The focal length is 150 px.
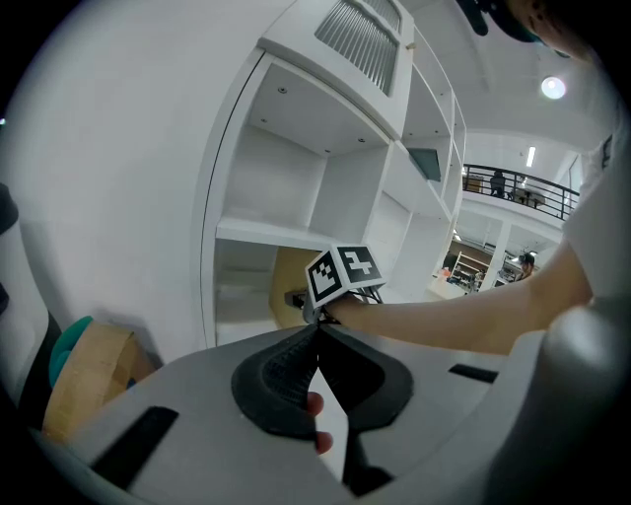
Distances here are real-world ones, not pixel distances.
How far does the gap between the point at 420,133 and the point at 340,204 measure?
60.2 centimetres

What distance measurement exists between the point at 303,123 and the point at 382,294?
2.644 ft

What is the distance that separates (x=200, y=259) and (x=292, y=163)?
36.0 centimetres

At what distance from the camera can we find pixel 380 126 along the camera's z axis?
0.718ft

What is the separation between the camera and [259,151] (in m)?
0.34

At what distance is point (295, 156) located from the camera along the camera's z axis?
0.38m

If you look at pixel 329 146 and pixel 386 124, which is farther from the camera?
pixel 329 146

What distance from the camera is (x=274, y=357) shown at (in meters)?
0.06

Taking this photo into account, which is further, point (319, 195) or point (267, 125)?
point (319, 195)

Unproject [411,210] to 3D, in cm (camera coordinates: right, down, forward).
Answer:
(55.6, -23.9, 76.6)

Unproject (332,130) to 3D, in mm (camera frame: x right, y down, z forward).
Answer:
(35, -255, 262)

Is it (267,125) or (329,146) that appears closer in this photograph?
(267,125)

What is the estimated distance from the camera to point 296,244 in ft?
0.74

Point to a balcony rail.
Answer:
[523,181]

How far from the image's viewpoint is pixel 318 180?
1.451 ft

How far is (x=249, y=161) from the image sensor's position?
1.092 ft

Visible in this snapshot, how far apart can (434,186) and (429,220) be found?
33.0cm

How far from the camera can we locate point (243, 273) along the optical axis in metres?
0.42
